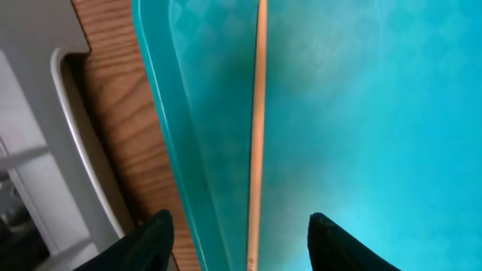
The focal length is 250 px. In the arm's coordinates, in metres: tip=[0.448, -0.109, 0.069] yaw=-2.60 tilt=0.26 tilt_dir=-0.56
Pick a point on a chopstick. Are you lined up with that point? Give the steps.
Chopstick: at (260, 67)
Going straight down, the gripper lands at: (252, 164)
Error right in the image: about 0.003 m
Error up in the image: about 0.061 m
Image right, in the arm's axes = (cos(yaw), sin(yaw)) = (cos(-2.60), sin(-2.60)) = (-0.857, -0.516)
Image up, in the arm's axes = (-sin(yaw), cos(yaw)) = (0.516, -0.857)
Move = error right * image right + error up * image up = 0.003 * (-0.857, -0.516) + 0.061 * (0.516, -0.857) = (0.029, -0.054) m
Target = tip + move = (0.448, -0.109) + (0.029, -0.054) = (0.477, -0.163) m
Length of the move = sqrt(0.029^2 + (-0.054)^2) = 0.061 m
Lined up (within 0.02 m)? 0.061 >= 0.02, so no
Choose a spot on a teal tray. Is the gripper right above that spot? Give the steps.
Teal tray: at (373, 135)
Going straight down, the gripper lands at: (252, 164)
Error right in the image: about 0.073 m
Error up in the image: about 0.021 m
Image right, in the arm's axes = (cos(yaw), sin(yaw)) = (cos(-2.60), sin(-2.60)) = (-0.857, -0.516)
Image up, in the arm's axes = (-sin(yaw), cos(yaw)) = (0.516, -0.857)
Move = error right * image right + error up * image up = 0.073 * (-0.857, -0.516) + 0.021 * (0.516, -0.857) = (-0.052, -0.056) m
Target = tip + move = (0.448, -0.109) + (-0.052, -0.056) = (0.396, -0.165) m
Length of the move = sqrt((-0.052)^2 + (-0.056)^2) = 0.076 m
Lined up (within 0.02 m)? 0.076 >= 0.02, so no
